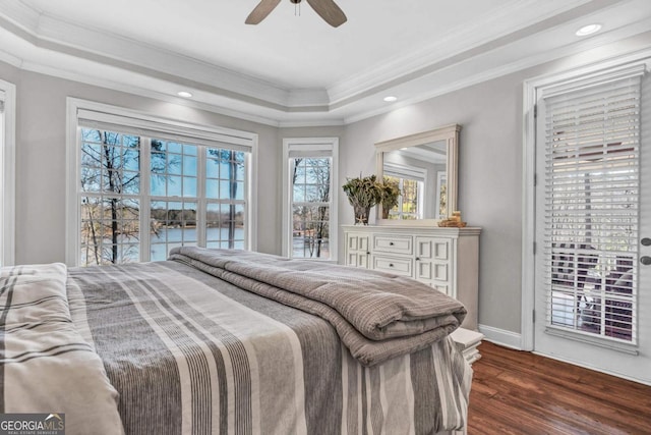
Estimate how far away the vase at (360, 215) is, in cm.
423.4
